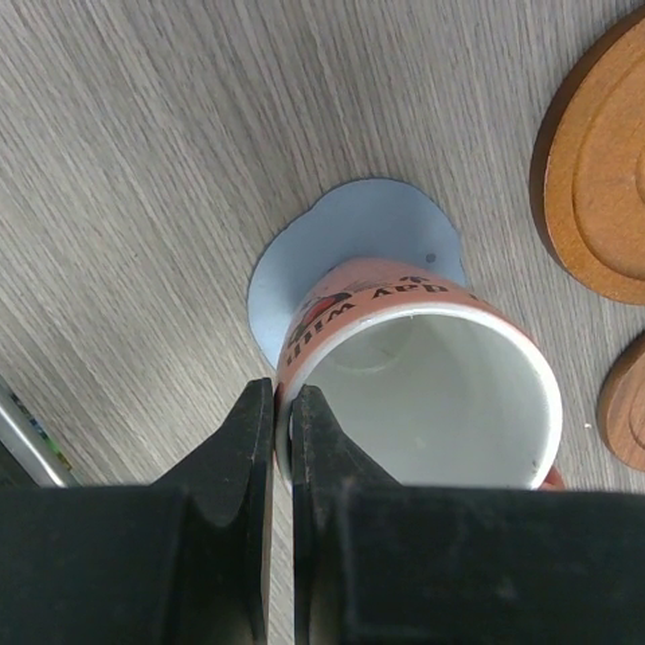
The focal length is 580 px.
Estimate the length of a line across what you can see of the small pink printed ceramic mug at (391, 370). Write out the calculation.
Physical size: about 6.4 cm
Edges: (277, 366), (555, 378)
Size in the image = sqrt((555 - 277)^2 + (378 - 366)^2) = 278 px
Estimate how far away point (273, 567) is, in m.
0.287
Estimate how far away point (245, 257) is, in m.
0.210
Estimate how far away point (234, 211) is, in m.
0.202
